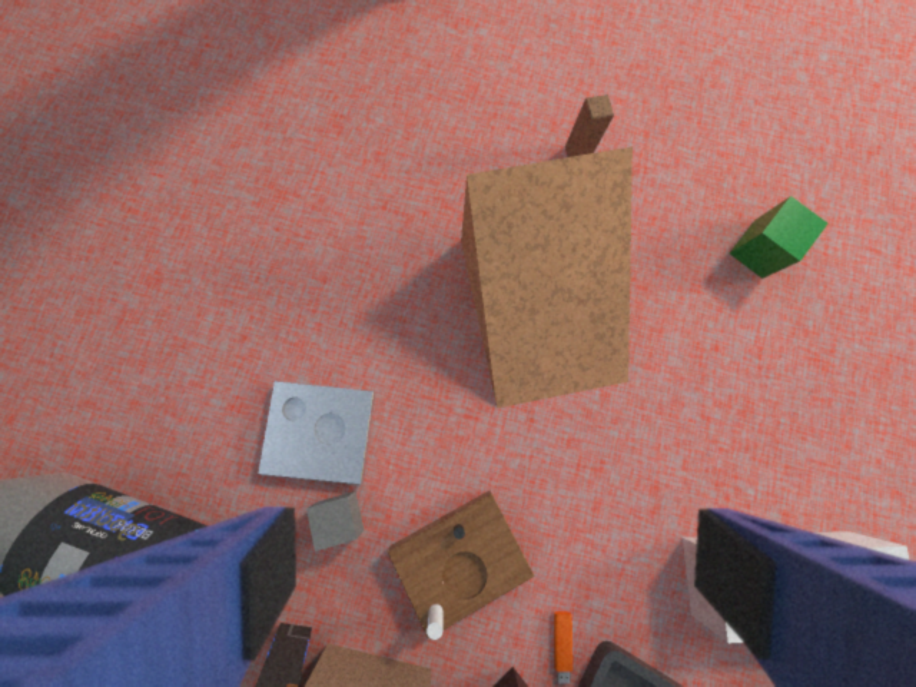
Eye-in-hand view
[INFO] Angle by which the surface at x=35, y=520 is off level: 32°
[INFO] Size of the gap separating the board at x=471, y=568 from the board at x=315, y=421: 1.7 inches
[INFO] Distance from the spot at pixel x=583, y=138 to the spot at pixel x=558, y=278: 4.4 inches
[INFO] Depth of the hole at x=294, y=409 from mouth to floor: 0.2 inches
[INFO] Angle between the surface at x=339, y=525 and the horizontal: 0°
